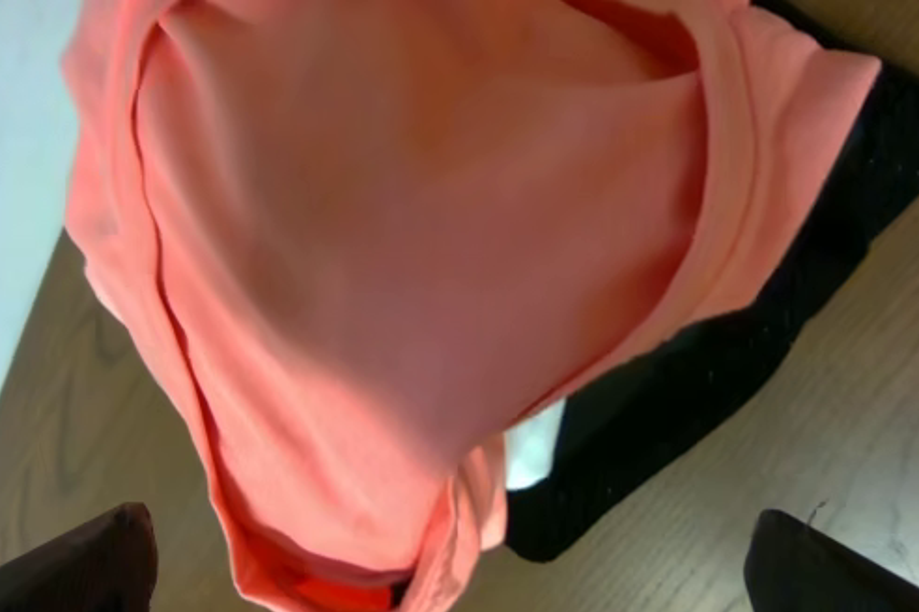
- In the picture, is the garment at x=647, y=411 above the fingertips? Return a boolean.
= true
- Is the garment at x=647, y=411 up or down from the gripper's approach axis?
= down
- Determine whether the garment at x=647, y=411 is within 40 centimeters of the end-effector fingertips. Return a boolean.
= true
